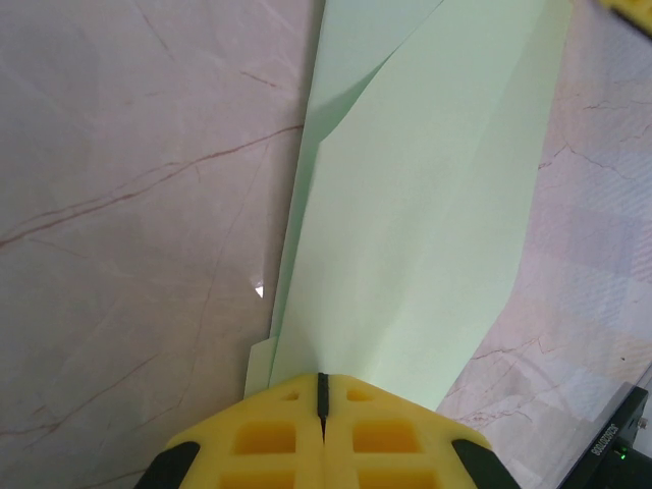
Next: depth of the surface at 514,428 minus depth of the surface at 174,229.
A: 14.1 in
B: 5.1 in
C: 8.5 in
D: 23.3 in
B
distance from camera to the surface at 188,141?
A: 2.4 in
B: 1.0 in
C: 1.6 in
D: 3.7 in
A
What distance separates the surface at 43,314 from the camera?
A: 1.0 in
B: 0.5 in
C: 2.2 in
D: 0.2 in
C
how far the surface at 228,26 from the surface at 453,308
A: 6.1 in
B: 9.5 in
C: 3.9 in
C
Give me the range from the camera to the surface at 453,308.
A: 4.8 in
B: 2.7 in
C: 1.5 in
A
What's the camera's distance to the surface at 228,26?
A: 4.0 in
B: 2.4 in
B
